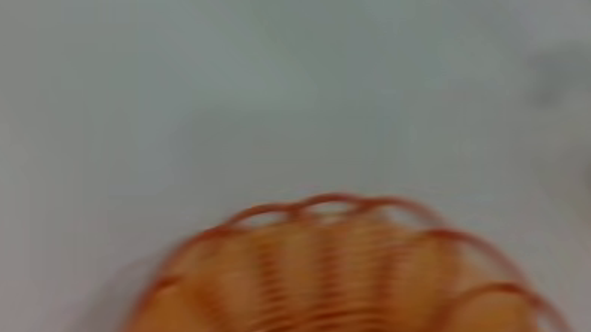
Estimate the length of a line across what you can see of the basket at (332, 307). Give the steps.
Real span ≈ 20.1 cm
Opposite edges: (136, 308), (553, 308)
Span in the image = 553 − 136 = 417 px
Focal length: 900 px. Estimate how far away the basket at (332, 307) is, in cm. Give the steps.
Depth = focal length × real span / span in the image = 900 × 20.1 / 417 = 43.4 cm
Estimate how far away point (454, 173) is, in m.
0.463
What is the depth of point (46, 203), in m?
0.404
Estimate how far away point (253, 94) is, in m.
0.460
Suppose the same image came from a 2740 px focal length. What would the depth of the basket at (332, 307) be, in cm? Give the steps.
Depth = focal length × real span / span in the image = 2740 × 20.1 / 417 = 132.1 cm
